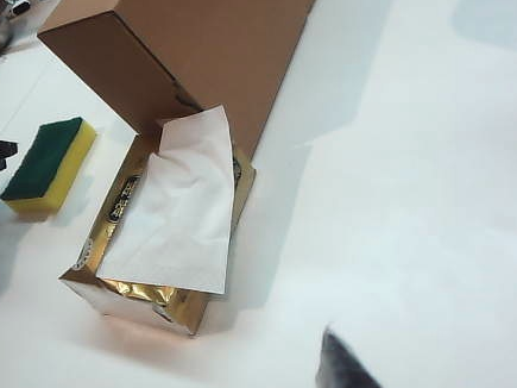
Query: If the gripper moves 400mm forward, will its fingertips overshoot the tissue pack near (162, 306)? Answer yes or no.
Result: Yes.
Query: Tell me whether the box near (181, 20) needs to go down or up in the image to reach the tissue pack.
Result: Down.
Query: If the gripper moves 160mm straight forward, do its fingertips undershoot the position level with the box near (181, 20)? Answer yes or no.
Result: Yes.
